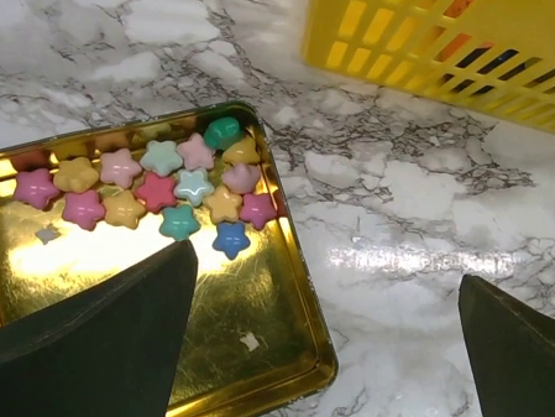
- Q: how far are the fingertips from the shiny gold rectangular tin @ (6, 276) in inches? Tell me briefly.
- Roughly 9.0 inches.
